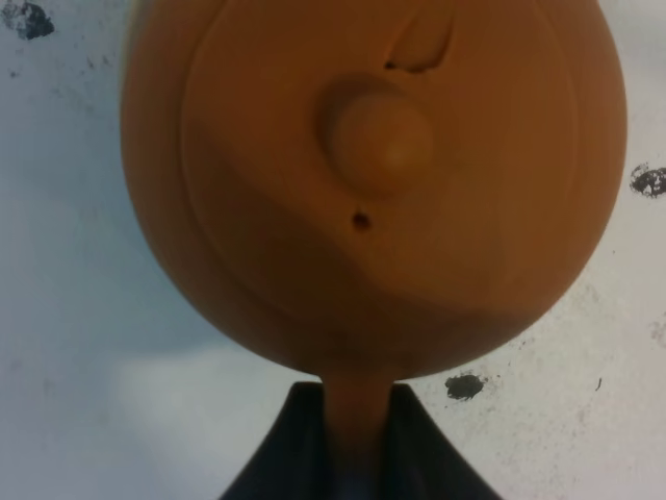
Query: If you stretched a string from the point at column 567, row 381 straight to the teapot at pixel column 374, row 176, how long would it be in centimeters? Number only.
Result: 11.1
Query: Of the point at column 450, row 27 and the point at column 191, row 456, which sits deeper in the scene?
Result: point at column 191, row 456
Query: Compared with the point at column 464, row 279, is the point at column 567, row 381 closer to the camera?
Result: No.
